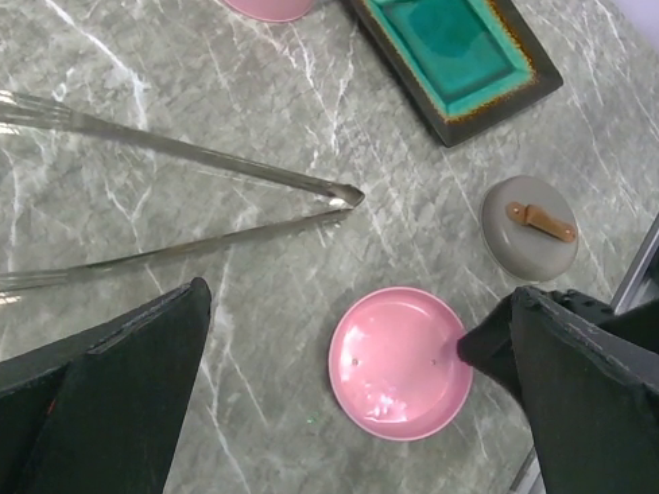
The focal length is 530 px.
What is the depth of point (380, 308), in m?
0.416
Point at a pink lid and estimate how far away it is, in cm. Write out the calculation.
Position in the image: (400, 380)
Endpoints: (383, 289), (414, 439)
Size in the image = √((414 − 383)² + (439 − 289)²) = 153 px
Real size ≈ 11.3 cm
Distance = focal length × real size ÷ size in the image = 530 × 11.3 ÷ 153 = 39.1 cm
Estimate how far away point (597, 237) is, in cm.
57.7
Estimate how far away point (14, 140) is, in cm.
35.5
